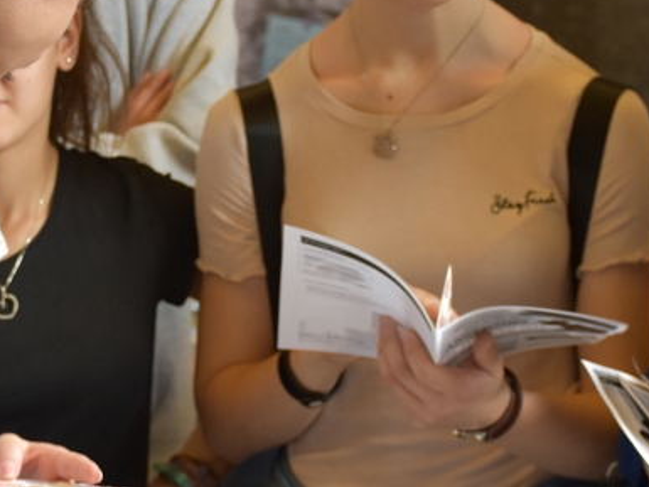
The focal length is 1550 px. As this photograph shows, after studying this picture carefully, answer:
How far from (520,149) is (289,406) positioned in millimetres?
415

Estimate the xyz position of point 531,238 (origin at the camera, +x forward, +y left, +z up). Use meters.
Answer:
(1.88, -0.24, 0.01)

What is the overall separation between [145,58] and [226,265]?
79 cm

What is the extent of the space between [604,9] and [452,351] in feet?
7.55

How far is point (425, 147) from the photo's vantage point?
191 centimetres

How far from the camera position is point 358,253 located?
63.3 inches

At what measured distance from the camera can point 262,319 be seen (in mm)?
1962

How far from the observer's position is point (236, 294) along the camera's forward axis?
1.95m

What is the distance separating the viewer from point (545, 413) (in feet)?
5.92

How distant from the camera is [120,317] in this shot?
74.3 inches

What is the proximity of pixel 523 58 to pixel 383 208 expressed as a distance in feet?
0.87

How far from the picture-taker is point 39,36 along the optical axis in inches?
51.7

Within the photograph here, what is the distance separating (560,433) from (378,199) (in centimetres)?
35

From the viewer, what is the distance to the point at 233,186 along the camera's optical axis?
6.34 feet

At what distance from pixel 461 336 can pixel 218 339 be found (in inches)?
17.2

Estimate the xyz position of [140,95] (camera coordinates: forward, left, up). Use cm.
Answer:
(252, 30, 24)

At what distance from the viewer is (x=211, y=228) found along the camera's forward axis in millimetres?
1949

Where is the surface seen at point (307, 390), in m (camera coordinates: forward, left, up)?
(1.88, 0.02, -0.18)
